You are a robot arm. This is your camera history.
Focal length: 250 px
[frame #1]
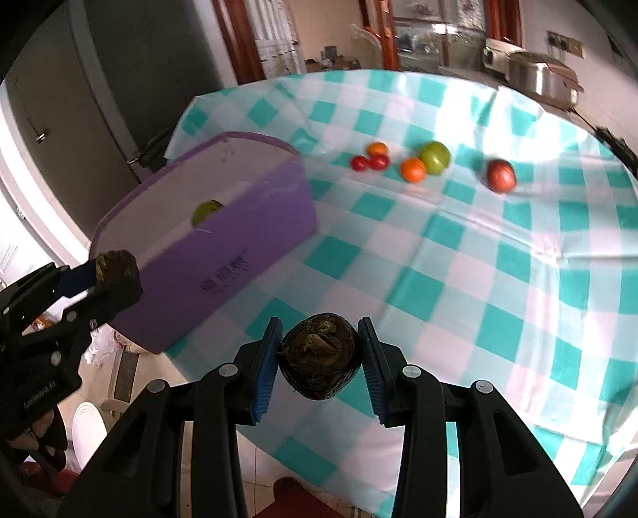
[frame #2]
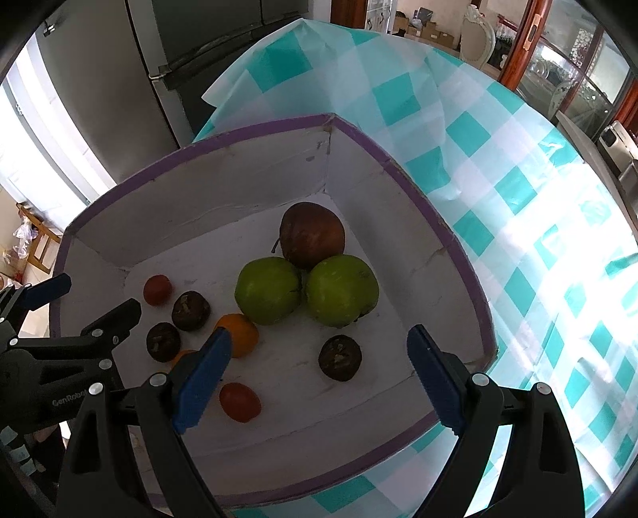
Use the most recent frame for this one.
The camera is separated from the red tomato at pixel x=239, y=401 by 16.6 centimeters.
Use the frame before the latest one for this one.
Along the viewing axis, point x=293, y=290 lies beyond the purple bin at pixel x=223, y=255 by 3.9 centimeters.
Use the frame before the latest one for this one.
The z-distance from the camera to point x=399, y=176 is 39.2 centimeters.
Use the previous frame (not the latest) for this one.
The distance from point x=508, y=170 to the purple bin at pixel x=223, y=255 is 43.1 centimeters.
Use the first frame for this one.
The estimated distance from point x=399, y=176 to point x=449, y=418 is 40.0 centimeters.
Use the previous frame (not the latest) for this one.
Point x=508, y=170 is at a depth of 28.7 centimeters.
